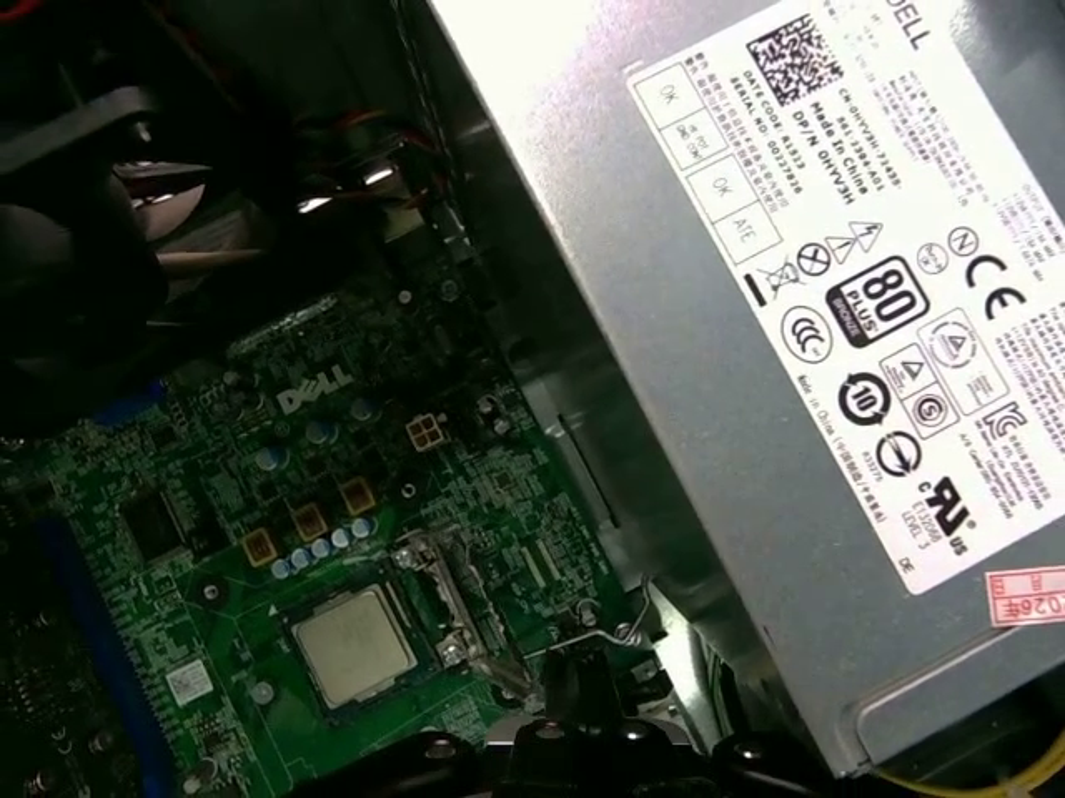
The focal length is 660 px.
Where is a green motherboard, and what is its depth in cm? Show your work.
Location: (335, 536)
Edge pixels: (132, 659), (544, 439)
Size in the image = √((544 − 132)² + (659 − 439)²) = 467 px
Real size ≈ 15.9 cm
Depth = focal length × real size / size in the image = 660 × 15.9 / 467 = 22.5 cm
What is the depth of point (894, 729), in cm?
8.2
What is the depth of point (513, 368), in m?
0.235
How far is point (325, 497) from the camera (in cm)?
22.5
